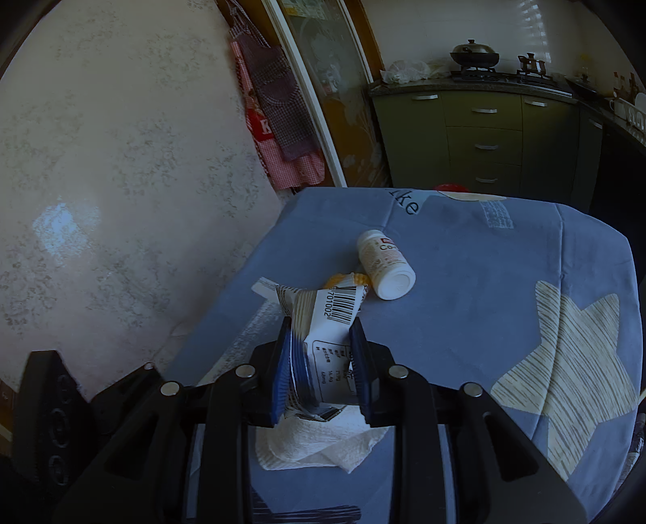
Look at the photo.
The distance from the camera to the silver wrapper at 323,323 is 0.110 meters.
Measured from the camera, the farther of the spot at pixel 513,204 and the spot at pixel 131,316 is the spot at pixel 131,316.
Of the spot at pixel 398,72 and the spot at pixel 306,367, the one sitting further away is the spot at pixel 398,72.
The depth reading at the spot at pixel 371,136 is 1.280 meters.
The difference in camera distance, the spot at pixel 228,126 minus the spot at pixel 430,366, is 0.659 meters.
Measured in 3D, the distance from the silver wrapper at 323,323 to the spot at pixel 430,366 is 0.155 meters.
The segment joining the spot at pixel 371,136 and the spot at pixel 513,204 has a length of 1.203 meters.
